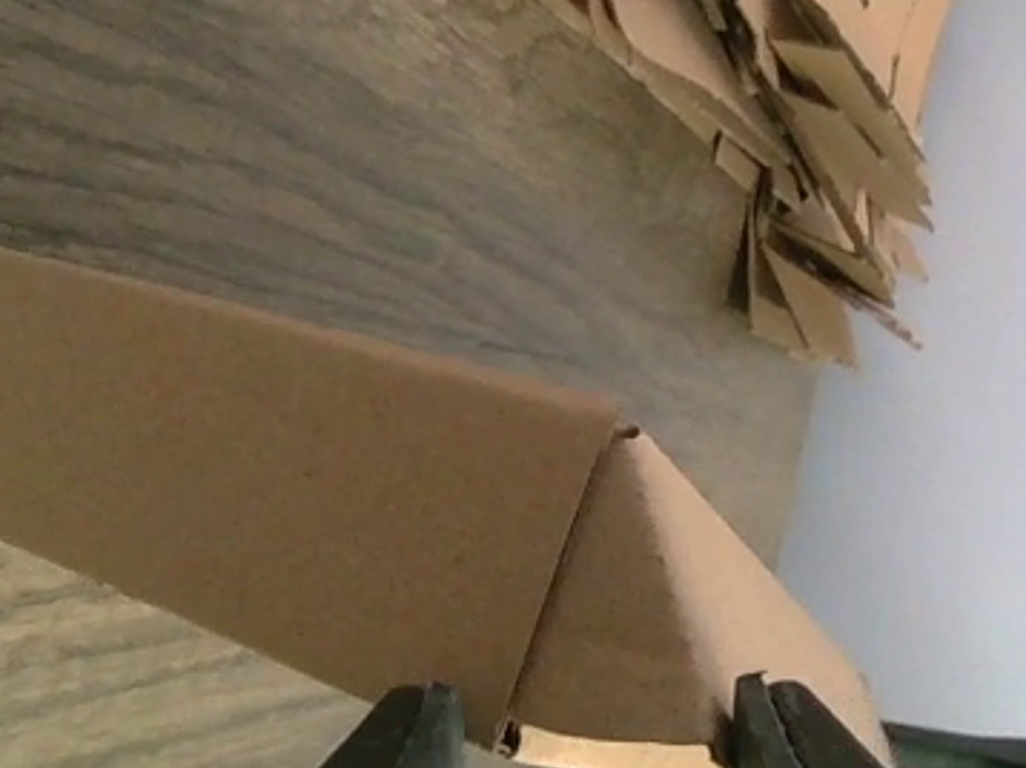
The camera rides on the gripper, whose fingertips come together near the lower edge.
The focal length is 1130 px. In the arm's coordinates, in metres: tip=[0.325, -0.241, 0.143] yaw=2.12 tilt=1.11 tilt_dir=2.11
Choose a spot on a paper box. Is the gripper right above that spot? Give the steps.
Paper box: at (379, 514)
Spot straight below the gripper: (515, 718)
Error right in the image ~ 0.006 m (measured in the arm's xy plane; from this camera angle, the point appears left of the landing spot)
Error up in the image ~ 0.012 m
Image right, in the arm's axes = (cos(yaw), sin(yaw)) = (cos(2.12), sin(2.12)) = (-0.522, 0.853)
Image up, in the arm's axes = (-sin(yaw), cos(yaw)) = (-0.853, -0.522)
Move = error right * image right + error up * image up = 0.006 * (-0.522, 0.853) + 0.012 * (-0.853, -0.522) = (-0.013, -0.001) m
Target = tip + move = (0.325, -0.241) + (-0.013, -0.001) = (0.312, -0.242) m
Distance to move = sqrt((-0.013)**2 + (-0.001)**2) = 0.013 m
Lined up (within 0.02 m)? 0.013 < 0.02, so yes
